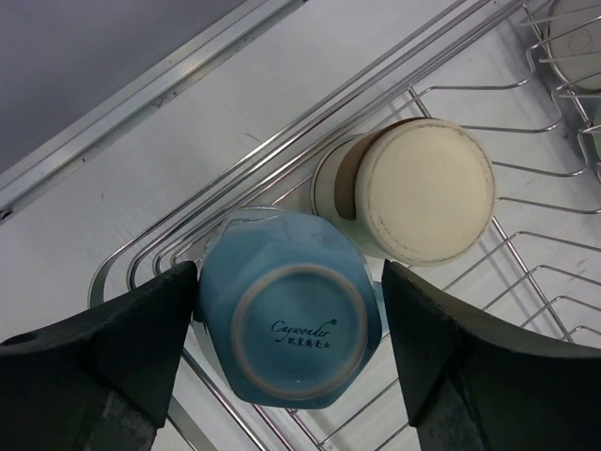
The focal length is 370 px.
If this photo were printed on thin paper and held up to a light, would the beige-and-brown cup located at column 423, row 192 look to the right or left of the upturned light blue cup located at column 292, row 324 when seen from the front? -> right
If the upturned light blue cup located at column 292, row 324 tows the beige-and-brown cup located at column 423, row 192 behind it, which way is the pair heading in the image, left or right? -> left
